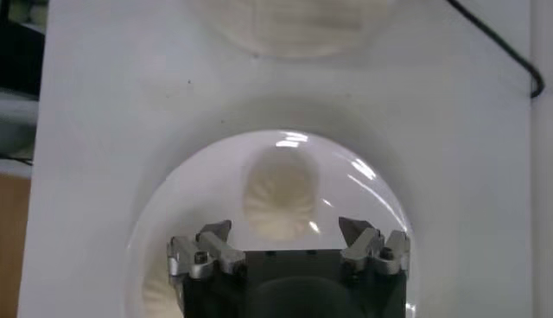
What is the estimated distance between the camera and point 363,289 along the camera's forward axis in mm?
140

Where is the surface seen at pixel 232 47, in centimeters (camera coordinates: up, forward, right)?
(13.9, 34.1, -5.6)

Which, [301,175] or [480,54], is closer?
[301,175]

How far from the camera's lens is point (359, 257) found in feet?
0.510

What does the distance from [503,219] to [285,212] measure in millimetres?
289

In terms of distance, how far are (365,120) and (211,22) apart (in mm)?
221

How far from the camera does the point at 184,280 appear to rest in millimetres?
150

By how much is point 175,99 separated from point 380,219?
0.903ft

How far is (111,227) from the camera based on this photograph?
31.4 centimetres

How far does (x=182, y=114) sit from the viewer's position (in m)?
0.331

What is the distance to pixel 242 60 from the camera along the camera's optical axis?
34.2cm

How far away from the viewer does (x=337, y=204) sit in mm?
332

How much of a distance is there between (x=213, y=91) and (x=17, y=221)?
42.72 inches

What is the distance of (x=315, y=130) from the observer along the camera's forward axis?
0.345m

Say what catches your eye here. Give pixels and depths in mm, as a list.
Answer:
- creamy-white pinched dough bun [278,192]: 294 mm

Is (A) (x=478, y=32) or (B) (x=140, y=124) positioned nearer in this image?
(B) (x=140, y=124)

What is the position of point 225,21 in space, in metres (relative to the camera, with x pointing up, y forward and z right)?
(0.172, 0.341, -0.064)
